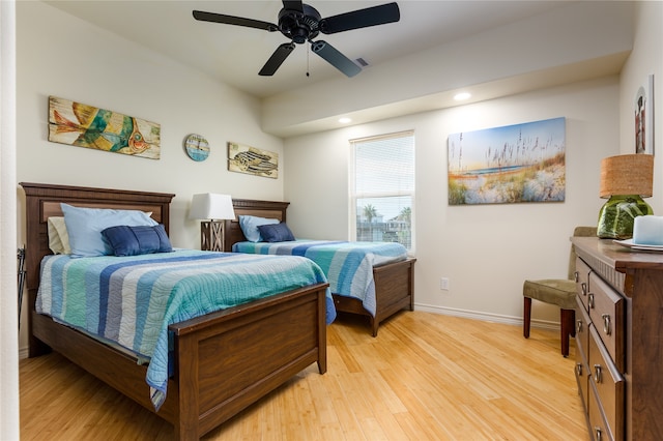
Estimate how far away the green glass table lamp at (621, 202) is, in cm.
138.7
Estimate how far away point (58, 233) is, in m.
2.400
